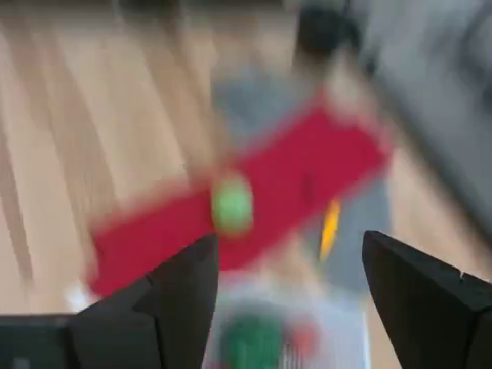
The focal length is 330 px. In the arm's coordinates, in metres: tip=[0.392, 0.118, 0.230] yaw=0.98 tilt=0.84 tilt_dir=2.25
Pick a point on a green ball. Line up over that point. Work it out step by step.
Green ball: pixel (233, 191)
Where the gripper would land: (191, 306)
Error right in the picture ≈ 0.035 m
Error up in the picture ≈ 0.124 m
Picture right, in the arm's axes = (cos(yaw), sin(yaw)) = (cos(0.98), sin(0.98)) = (0.557, 0.830)
Picture up, in the arm's axes = (-sin(yaw), cos(yaw)) = (-0.830, 0.557)
Move = error right × picture right + error up × picture up = 0.035 × (0.557, 0.830) + 0.124 × (-0.830, 0.557) = (-0.083, 0.098) m
Target = tip + move = (0.392, 0.118) + (-0.083, 0.098) = (0.309, 0.216) m
Distance to move = √((-0.083)² + 0.098²) = 0.128 m
Lined up to begin with (within 0.02 m)? 0.128 ≥ 0.02, so no
